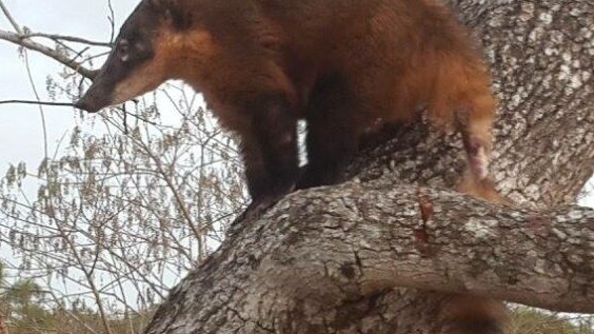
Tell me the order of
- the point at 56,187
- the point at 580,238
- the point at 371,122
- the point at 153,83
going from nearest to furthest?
the point at 580,238 → the point at 371,122 → the point at 153,83 → the point at 56,187

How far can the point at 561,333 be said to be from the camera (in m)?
7.41

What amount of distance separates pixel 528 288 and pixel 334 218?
56 centimetres

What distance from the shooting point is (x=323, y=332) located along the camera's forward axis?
10.1 ft

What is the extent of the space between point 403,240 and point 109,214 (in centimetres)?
400

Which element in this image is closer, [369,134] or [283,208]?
[283,208]

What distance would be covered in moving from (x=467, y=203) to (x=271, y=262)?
22.5 inches

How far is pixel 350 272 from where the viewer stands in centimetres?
290

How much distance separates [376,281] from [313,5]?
1.40 metres

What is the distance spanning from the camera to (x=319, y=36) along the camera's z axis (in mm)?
3930

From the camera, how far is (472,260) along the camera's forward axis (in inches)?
110

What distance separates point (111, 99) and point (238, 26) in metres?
0.62

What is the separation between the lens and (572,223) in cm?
280

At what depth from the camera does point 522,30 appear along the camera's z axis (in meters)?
3.80

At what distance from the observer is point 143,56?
14.3ft

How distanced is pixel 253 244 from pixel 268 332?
0.83ft

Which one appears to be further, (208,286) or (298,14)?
(298,14)

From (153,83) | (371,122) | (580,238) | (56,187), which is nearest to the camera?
(580,238)

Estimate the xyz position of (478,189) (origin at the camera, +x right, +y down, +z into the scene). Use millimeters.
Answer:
(589, 72, 3411)

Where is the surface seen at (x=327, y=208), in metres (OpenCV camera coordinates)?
(0.08, 0.11, 2.95)

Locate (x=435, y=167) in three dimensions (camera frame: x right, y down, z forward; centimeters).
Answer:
(46, 0, 350)

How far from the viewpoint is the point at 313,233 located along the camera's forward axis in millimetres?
2926

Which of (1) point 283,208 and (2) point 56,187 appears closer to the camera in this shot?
(1) point 283,208
